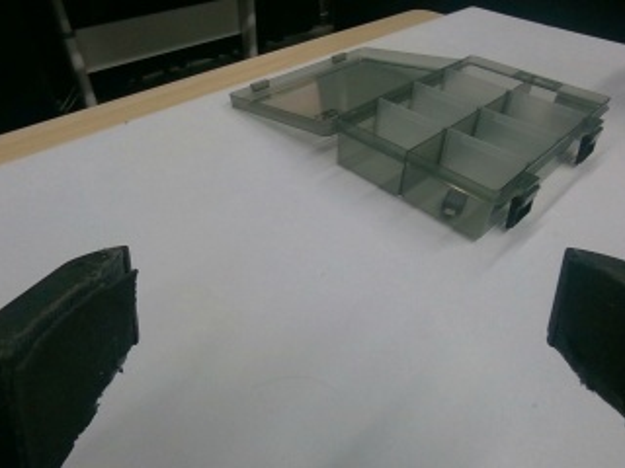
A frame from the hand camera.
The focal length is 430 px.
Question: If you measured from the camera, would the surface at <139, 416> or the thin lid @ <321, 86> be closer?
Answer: surface at <139, 416>

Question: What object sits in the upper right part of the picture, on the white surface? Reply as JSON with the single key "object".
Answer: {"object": "compartment box"}

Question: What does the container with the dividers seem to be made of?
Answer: It seems to be made of translucent grey plastic.

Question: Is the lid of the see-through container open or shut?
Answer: The lid is open.

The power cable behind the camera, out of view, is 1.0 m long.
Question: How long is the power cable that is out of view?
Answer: The power cable is 1.0 m long.

